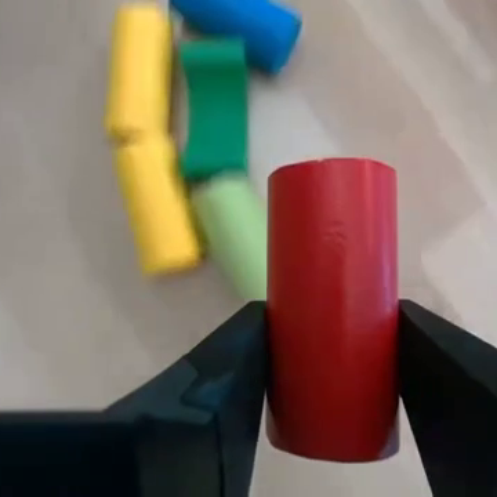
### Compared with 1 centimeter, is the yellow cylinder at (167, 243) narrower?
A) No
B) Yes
A

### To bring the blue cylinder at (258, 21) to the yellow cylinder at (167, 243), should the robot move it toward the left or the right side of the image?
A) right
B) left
B

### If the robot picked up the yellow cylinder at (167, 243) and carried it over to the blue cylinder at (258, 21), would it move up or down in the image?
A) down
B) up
B

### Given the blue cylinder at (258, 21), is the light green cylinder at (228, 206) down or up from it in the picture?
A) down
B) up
A

